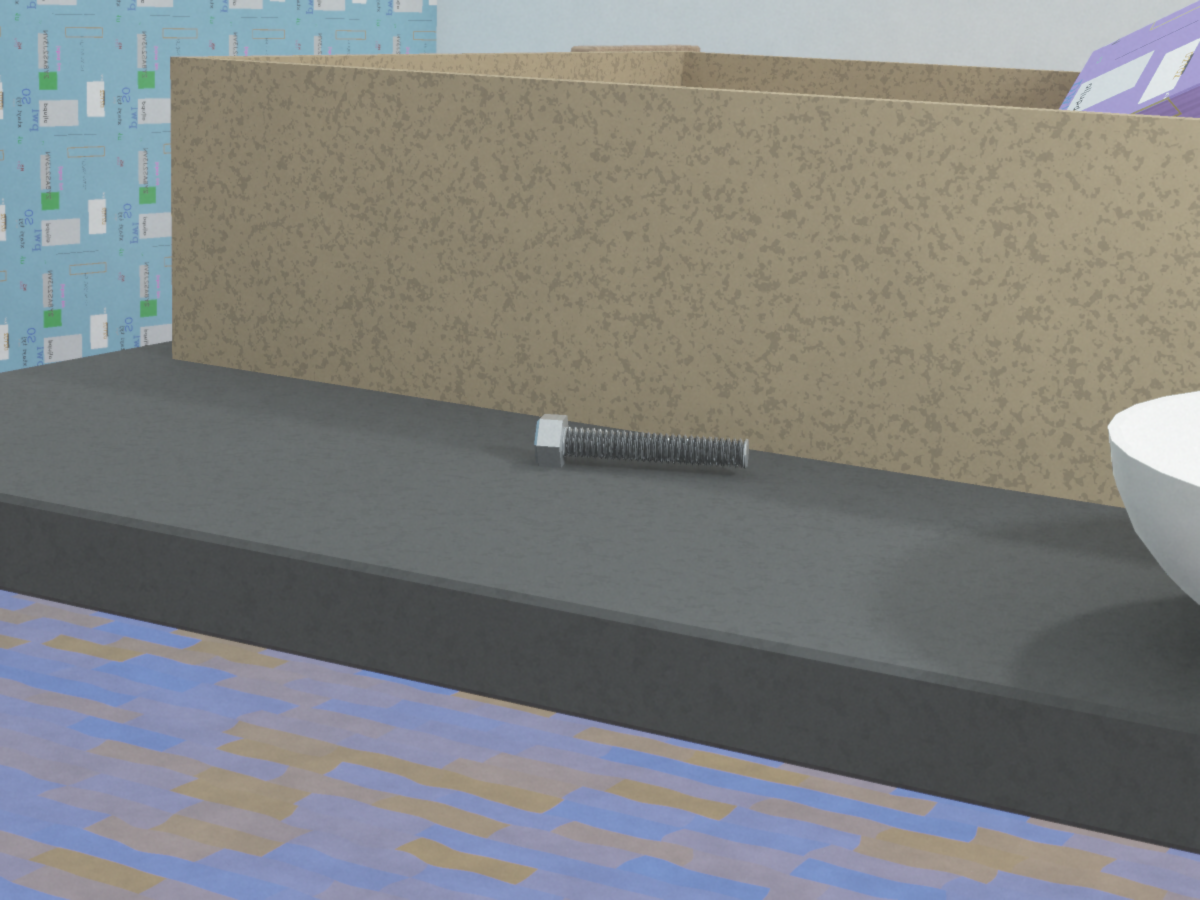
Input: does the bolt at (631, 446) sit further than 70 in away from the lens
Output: No.
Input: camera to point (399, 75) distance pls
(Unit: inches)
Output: The range from the camera to point (399, 75) is 31.0 in.
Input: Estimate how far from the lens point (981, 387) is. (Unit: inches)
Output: Relative to the camera, point (981, 387) sits at a depth of 27.0 in.
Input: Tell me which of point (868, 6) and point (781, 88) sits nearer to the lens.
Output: Between point (868, 6) and point (781, 88), the one that comes first in depth is point (781, 88).
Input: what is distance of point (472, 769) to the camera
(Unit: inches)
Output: Along the camera's viewing axis, point (472, 769) is 101.0 in out.
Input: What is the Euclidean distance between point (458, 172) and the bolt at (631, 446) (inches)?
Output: The 3D distance between point (458, 172) and the bolt at (631, 446) comes to 5.8 in.
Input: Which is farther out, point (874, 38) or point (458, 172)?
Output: Comparing point (458, 172) and point (874, 38), the more distant object is point (874, 38).
